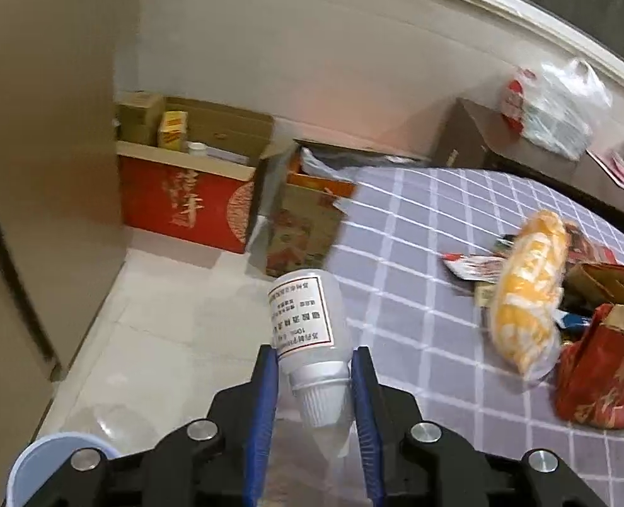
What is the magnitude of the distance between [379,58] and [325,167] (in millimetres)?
371

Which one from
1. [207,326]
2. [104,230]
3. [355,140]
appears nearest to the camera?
[104,230]

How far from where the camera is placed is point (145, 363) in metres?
0.912

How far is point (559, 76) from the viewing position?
2.547 ft

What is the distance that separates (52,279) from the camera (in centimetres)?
70.2

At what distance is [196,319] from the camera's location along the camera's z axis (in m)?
1.051

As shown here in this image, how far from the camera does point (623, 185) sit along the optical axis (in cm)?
91.3

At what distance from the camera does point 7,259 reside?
0.547 m

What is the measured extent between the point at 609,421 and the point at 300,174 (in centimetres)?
93.7

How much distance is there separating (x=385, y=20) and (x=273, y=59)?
351 mm

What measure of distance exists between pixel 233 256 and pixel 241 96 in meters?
0.521

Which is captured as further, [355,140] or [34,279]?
[355,140]

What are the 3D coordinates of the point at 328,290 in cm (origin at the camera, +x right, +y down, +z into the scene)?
(0.5, 1.1, 12.0)

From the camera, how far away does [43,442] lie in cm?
47.5

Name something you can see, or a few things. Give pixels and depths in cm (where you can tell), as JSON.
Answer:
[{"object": "red paper bag", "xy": [609, 370], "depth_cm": 18.6}, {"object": "sideboard", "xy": [565, 157], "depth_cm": 89.8}, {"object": "pale blue bin", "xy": [51, 471]}, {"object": "white plastic bag", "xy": [558, 106], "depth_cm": 81.5}, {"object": "small white plastic bottle", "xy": [306, 320], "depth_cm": 10.9}, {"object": "checked cloth", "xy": [439, 327], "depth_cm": 24.4}]

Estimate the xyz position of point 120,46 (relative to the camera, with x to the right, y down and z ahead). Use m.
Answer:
(-0.639, -0.691, 1.049)

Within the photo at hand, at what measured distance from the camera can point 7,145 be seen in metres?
0.468

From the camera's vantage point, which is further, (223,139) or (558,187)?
(223,139)
